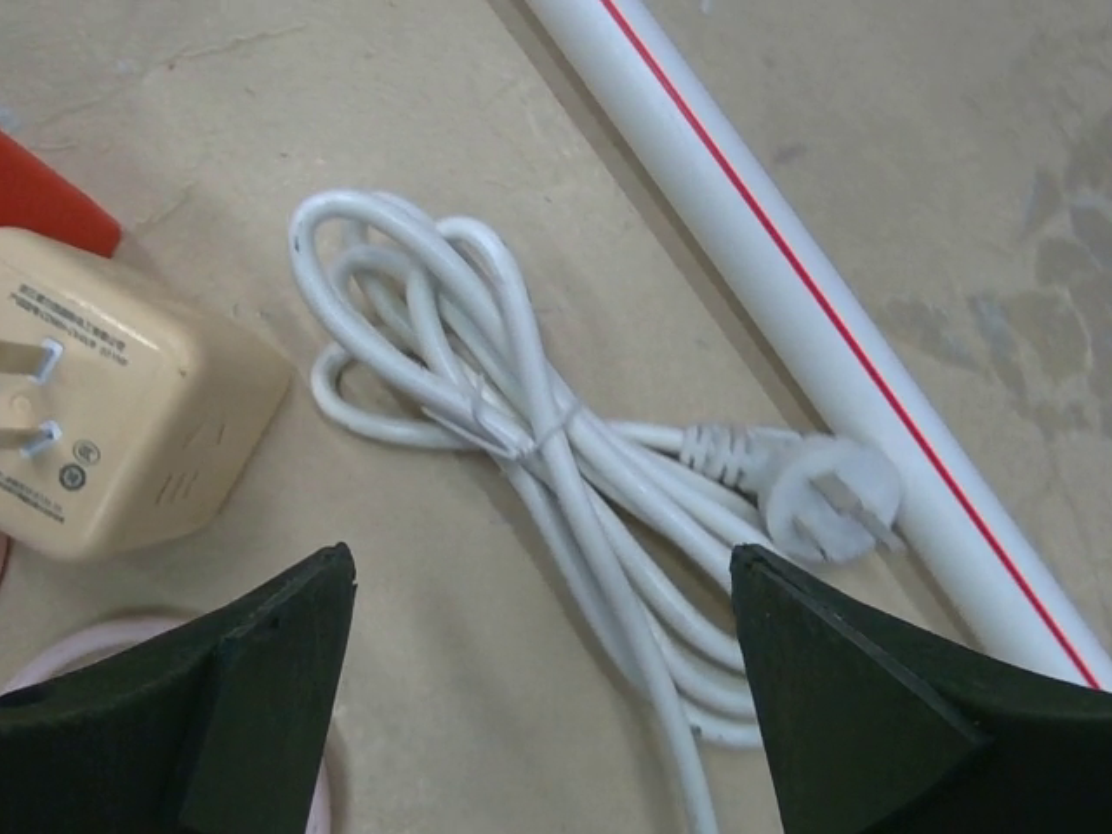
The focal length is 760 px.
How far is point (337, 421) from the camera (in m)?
0.208
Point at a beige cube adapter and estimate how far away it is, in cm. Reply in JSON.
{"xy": [80, 403], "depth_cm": 15.3}
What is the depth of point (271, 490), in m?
0.212
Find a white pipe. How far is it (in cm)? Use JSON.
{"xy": [1017, 608], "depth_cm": 19.2}
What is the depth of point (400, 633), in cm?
21.1
